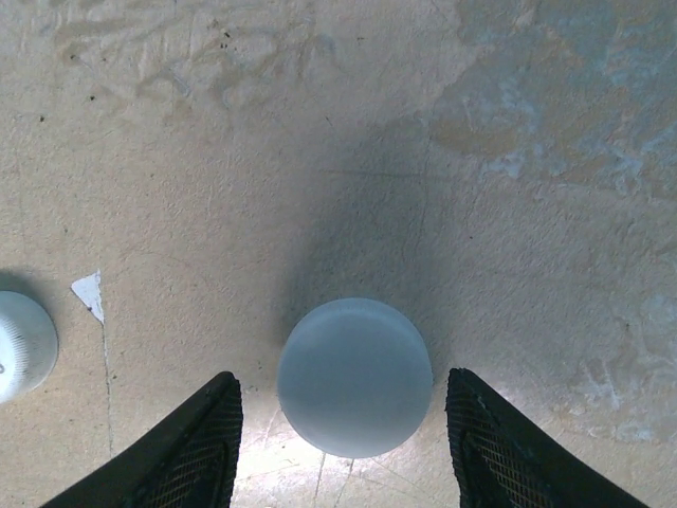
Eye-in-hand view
range to the point at (520, 199) (meters) = 0.107
the pale round cap at pixel (354, 376) depth from viewpoint (meters) = 0.098
depth to the point at (47, 31) (meters) = 0.112
the point at (19, 26) z-depth (meters) = 0.112
Distance (the point at (604, 79), the bench at pixel (212, 128)) (meters) = 0.102
